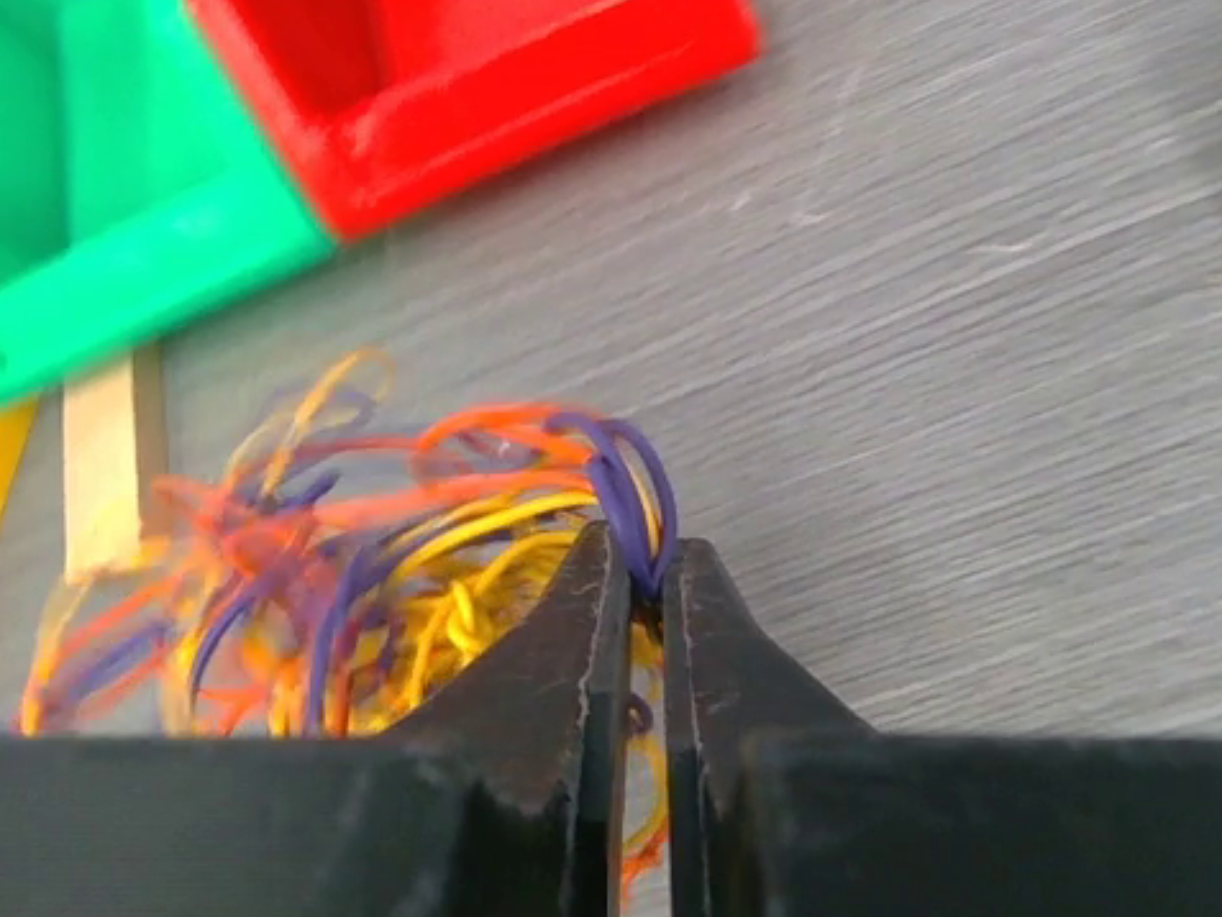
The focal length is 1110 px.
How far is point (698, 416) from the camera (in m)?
0.271
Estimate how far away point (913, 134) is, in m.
0.275
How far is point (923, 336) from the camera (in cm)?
25.8
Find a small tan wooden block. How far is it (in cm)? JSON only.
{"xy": [116, 395], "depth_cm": 31.9}
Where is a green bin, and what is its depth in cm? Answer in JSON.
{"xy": [49, 195], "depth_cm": 35.8}
